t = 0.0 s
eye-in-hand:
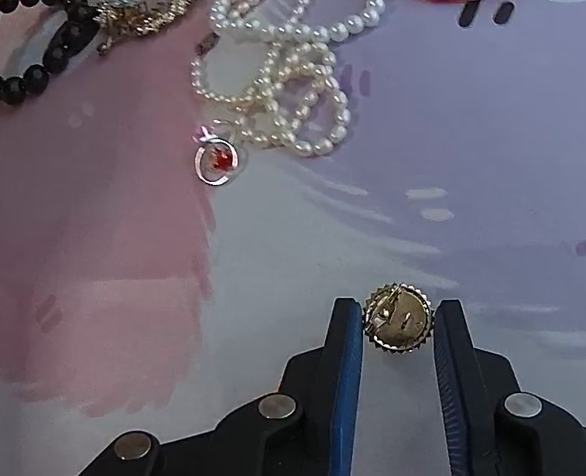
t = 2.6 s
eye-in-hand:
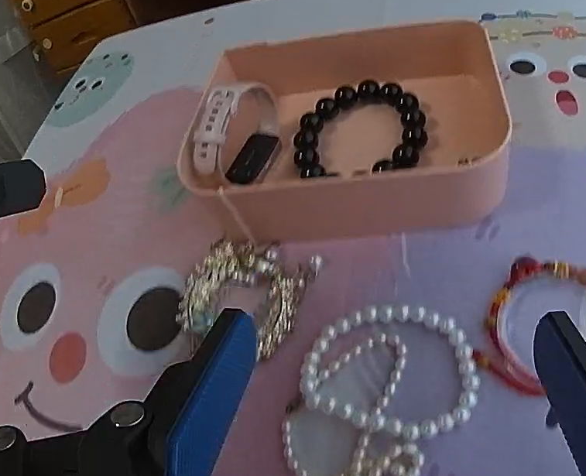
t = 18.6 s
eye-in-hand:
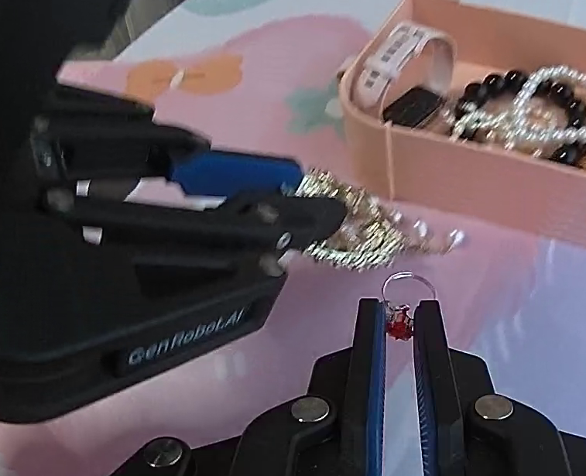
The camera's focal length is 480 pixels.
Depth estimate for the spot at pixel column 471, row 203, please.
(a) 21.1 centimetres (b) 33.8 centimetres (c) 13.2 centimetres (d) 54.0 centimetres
a
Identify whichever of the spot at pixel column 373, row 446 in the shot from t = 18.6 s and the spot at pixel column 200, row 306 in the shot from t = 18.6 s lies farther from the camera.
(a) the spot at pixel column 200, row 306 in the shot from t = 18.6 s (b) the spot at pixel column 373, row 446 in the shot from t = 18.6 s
a
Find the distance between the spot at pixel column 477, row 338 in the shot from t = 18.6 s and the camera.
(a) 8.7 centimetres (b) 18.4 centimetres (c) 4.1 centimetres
b
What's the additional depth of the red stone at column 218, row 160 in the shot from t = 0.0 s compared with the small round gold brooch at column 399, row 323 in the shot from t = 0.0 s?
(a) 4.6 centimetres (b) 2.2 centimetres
a
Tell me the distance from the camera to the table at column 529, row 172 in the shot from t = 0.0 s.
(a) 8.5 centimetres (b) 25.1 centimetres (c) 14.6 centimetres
c
